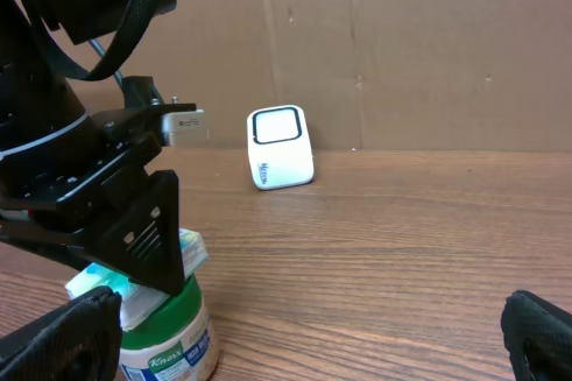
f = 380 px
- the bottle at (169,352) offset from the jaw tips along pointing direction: 105 millimeters
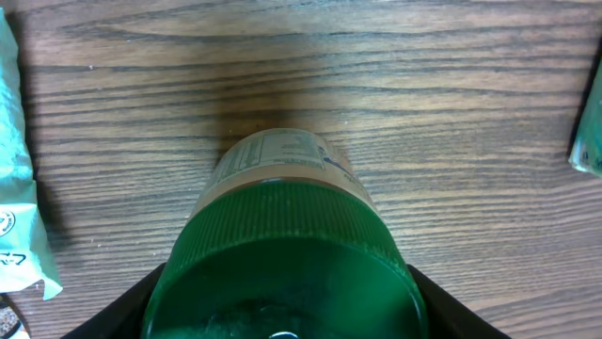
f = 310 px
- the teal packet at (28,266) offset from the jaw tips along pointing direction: 25 millimeters
